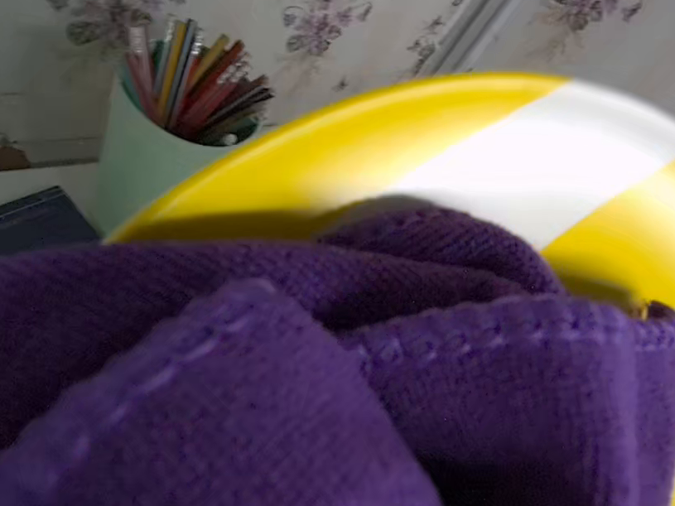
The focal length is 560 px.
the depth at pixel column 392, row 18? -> Approximately 690 mm.
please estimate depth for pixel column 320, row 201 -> Roughly 90 mm from the viewpoint.
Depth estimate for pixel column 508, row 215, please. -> Approximately 107 mm.
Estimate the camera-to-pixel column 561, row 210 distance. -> 111 mm or so.
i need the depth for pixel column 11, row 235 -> Depth: 488 mm.
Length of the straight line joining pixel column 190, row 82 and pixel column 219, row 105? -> Approximately 26 mm.
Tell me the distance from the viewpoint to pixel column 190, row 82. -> It's 474 mm away.
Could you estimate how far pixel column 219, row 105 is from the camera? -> 478 mm or so.
